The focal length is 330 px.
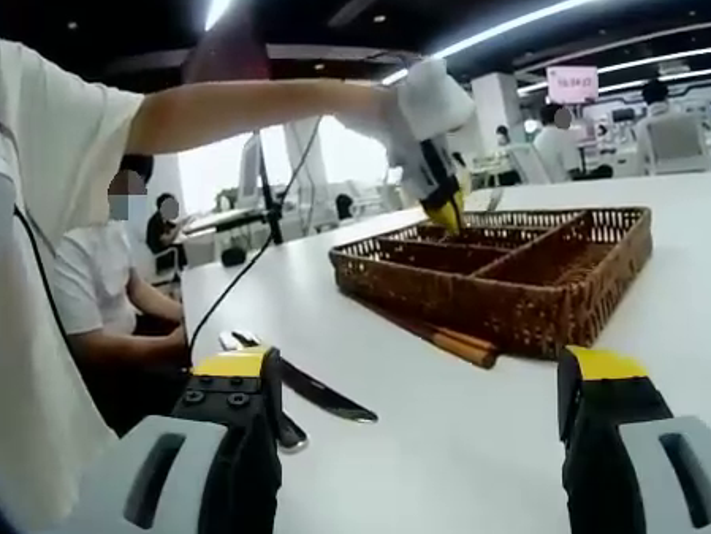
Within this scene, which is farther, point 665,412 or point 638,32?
point 638,32

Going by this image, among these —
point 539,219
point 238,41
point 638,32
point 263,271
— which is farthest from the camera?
point 638,32

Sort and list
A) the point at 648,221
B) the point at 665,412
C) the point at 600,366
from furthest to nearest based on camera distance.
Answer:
1. the point at 648,221
2. the point at 600,366
3. the point at 665,412

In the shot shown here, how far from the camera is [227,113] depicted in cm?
32.4

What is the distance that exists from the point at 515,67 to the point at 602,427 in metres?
5.573

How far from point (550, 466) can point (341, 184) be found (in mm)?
3882

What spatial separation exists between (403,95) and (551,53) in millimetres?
5152

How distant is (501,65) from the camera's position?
415.0 centimetres

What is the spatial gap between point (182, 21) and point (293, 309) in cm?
334.1

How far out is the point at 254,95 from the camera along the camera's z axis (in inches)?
12.76

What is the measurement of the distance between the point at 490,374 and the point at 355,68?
478.8 centimetres

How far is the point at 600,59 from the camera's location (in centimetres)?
320.9

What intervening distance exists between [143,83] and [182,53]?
2.645 ft

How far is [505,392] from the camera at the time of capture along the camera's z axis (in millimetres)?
180

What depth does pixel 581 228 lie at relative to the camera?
344 mm

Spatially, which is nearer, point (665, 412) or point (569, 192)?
point (665, 412)

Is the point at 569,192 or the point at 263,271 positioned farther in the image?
the point at 569,192

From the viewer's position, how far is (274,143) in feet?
12.301

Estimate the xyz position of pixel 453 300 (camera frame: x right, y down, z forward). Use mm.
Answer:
(76, 27, 257)

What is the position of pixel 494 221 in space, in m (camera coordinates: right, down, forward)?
(0.216, -0.069, 0.487)

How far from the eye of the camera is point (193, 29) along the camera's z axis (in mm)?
2418

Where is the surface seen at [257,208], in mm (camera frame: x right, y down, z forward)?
(-318, -177, 1034)

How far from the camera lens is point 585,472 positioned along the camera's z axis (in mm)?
58
